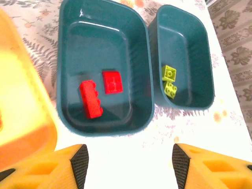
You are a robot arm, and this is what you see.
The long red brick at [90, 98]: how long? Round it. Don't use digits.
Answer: Seven centimetres
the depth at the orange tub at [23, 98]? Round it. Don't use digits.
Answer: Twenty-five centimetres
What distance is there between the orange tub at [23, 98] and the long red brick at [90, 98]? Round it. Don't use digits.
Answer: Eleven centimetres
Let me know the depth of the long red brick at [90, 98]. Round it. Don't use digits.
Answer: Twenty-six centimetres
